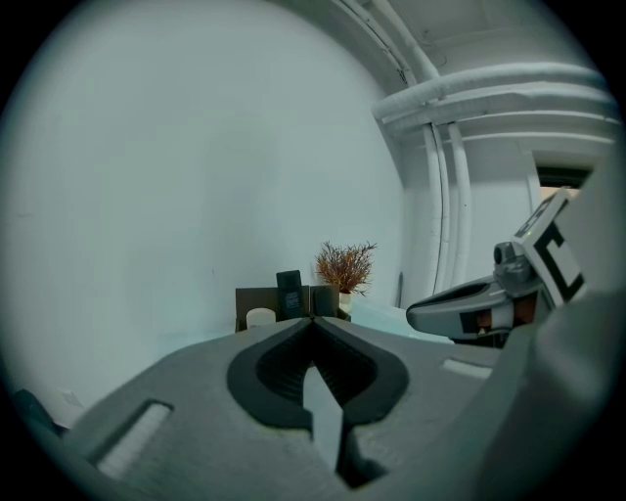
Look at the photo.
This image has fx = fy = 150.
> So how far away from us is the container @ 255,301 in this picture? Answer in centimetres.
approximately 28.0 cm
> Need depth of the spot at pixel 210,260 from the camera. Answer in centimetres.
approximately 36.5 cm
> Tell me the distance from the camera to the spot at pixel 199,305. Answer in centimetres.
approximately 34.3 cm
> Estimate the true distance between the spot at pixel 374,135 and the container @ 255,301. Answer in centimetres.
approximately 115.8 cm
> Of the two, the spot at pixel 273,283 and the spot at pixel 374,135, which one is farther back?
the spot at pixel 374,135
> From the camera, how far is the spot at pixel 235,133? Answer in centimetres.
approximately 36.2 cm
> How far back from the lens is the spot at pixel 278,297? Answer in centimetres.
approximately 29.9 cm
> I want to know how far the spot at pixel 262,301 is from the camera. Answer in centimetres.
approximately 28.6 cm
